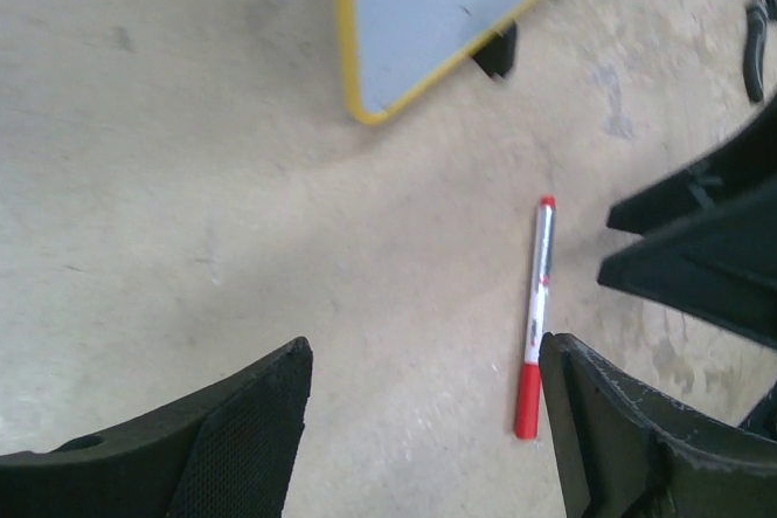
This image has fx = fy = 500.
<question>How much further along its pointing direction must the tool tip go to reach the level of the red plastic cap at pixel <528, 403>? Reply in plain English.</question>
<answer>Close to 1.8 inches.</answer>
<question>If the hand keeps moving straight where it points, how far until the fingertips are level with the whiteboard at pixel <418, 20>? Reply in plain English.</question>
<answer>The whiteboard: 5.7 inches.</answer>
<question>Which direction, left or right, aligns the end effector with the whiteboard? Reply in plain English.</question>
<answer>Pretty sure it's left.</answer>
<question>Whether the red plastic cap at pixel <528, 403> is to the gripper's right.</question>
<answer>Yes</answer>
